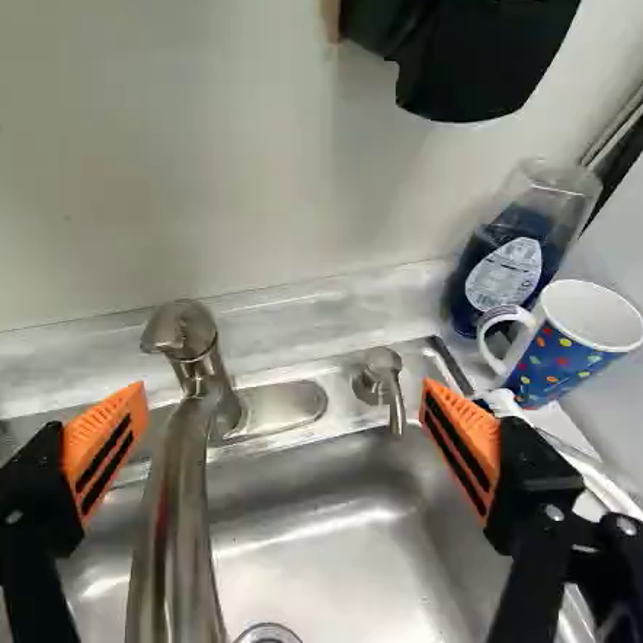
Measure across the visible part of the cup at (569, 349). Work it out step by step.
Actual size: about 9.2 cm
Endpoints: (539, 297), (587, 378)
Apparent size = sqrt((587 - 539)^2 + (378 - 297)^2) = 94 px
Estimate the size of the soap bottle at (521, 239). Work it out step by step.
Actual size: about 20.6 cm
Endpoints: (465, 334), (566, 166)
Apparent size = sqrt((566 - 465)^2 + (334 - 166)^2) = 196 px
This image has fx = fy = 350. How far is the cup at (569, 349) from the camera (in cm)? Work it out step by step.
Depth = focal length * actual size / apparent size = 350 * 9.2 / 94 = 34.3 cm
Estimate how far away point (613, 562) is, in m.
0.093
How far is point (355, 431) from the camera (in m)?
0.399
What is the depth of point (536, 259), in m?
0.337
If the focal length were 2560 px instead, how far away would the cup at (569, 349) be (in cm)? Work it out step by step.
Depth = focal length * actual size / apparent size = 2560 * 9.2 / 94 = 250.6 cm
